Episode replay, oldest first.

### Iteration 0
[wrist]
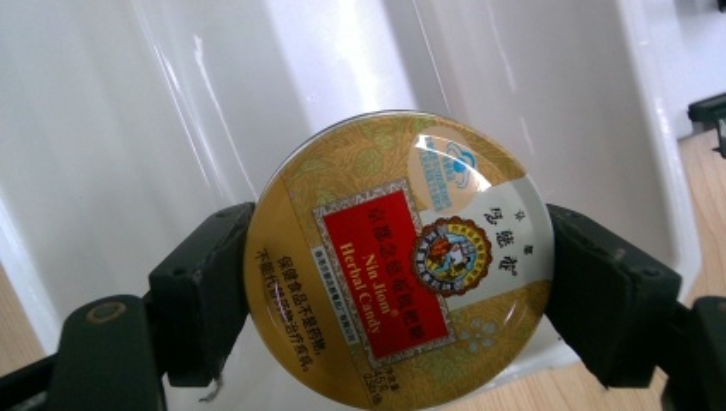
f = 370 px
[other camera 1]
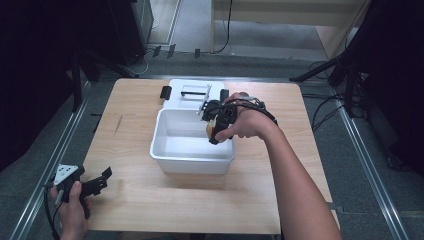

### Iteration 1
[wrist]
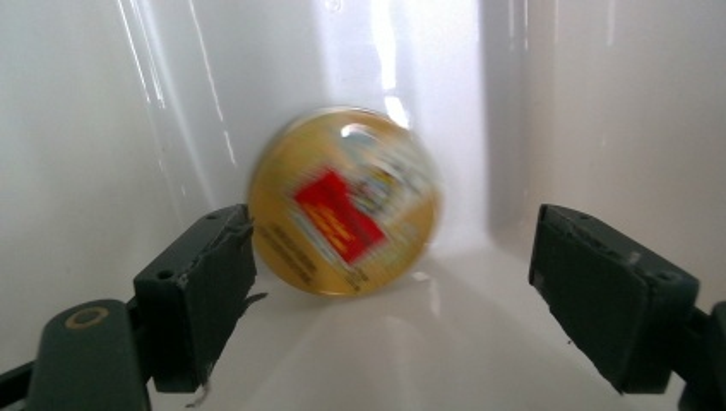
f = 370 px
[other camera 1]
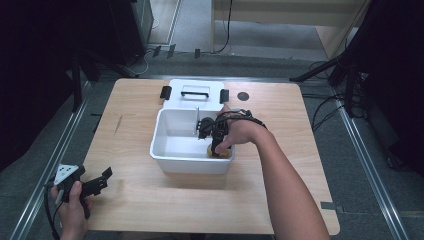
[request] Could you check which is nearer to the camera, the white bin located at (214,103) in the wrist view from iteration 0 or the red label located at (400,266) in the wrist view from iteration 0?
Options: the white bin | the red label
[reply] the red label
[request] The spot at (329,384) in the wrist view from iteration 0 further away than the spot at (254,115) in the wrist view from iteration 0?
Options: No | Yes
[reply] No
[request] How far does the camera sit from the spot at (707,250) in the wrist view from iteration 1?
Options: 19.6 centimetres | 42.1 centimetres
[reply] 19.6 centimetres
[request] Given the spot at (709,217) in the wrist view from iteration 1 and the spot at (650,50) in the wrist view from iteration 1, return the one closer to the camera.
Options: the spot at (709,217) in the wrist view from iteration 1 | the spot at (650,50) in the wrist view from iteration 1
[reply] the spot at (650,50) in the wrist view from iteration 1
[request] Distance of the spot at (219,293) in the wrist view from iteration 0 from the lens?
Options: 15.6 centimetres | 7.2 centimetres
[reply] 7.2 centimetres
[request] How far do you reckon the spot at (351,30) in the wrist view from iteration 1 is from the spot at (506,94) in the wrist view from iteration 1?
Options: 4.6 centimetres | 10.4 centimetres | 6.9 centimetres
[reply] 6.9 centimetres
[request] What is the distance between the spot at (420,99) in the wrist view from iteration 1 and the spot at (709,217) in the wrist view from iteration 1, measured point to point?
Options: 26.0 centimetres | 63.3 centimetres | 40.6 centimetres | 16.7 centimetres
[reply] 16.7 centimetres
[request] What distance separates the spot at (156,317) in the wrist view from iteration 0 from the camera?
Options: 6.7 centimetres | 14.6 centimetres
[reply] 6.7 centimetres
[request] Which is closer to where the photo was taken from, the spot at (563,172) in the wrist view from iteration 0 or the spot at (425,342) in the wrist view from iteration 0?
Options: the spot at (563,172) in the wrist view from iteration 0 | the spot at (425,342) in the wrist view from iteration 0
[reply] the spot at (425,342) in the wrist view from iteration 0
